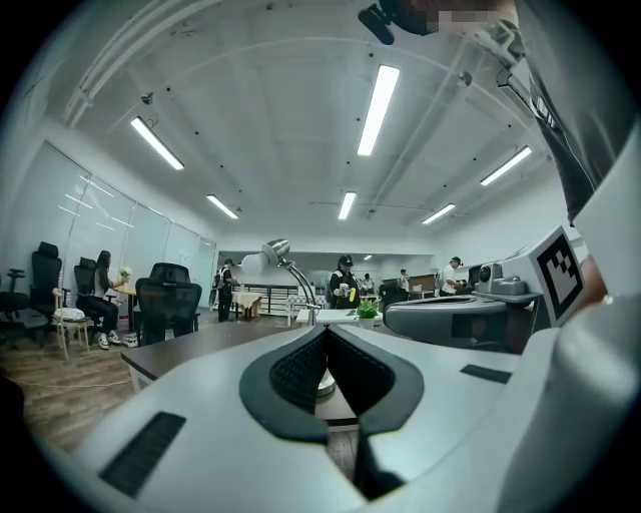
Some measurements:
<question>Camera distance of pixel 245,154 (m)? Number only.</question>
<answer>2.636</answer>
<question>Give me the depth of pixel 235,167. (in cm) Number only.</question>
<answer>296.6</answer>
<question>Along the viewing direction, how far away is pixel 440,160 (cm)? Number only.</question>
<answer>227.0</answer>
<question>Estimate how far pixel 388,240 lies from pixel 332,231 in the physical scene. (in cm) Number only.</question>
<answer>199.4</answer>
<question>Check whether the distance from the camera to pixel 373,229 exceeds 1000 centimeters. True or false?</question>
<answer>false</answer>
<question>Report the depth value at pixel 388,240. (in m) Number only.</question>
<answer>5.008</answer>
